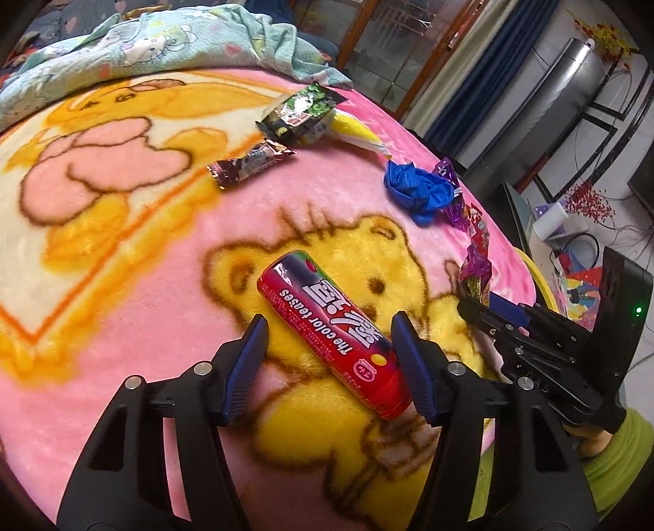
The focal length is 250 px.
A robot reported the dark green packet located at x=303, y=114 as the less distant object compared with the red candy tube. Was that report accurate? No.
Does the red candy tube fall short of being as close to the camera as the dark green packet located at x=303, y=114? No.
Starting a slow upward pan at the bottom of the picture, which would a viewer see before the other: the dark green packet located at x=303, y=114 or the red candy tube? The red candy tube.
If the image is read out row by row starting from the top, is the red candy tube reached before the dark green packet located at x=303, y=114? No.
